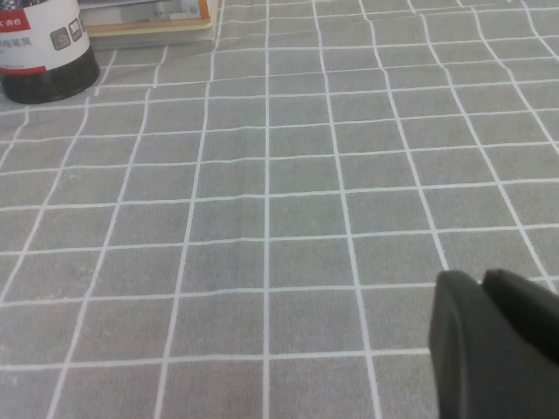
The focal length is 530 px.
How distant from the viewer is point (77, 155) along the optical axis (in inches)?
15.02

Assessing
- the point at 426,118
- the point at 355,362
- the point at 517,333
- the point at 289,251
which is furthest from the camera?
the point at 426,118

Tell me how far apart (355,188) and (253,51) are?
212mm

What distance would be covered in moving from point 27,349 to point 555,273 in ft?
0.875

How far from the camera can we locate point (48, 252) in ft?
1.020

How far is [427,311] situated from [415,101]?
0.636ft

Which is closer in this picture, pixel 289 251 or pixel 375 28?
pixel 289 251

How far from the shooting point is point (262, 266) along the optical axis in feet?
0.949

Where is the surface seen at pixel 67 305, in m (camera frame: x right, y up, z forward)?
(-0.108, -0.048, 0.280)

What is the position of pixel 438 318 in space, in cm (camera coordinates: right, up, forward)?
(3.5, -2.2, 11.2)

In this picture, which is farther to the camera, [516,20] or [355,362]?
[516,20]

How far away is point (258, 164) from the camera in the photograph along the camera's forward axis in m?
0.358

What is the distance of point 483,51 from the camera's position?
44.7cm

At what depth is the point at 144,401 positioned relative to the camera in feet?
0.777

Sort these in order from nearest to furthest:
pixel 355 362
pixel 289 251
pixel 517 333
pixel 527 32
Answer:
pixel 517 333, pixel 355 362, pixel 289 251, pixel 527 32

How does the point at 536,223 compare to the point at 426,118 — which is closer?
the point at 536,223

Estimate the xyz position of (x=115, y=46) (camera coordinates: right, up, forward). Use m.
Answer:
(-0.148, 0.160, 0.504)

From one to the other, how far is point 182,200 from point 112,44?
0.801 ft

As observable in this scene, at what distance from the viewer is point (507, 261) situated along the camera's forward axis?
0.916 feet

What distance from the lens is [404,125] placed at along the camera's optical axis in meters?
0.377

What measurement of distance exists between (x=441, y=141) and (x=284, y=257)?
14.6cm

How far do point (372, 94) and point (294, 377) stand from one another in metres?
0.249

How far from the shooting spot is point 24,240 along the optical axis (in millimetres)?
320
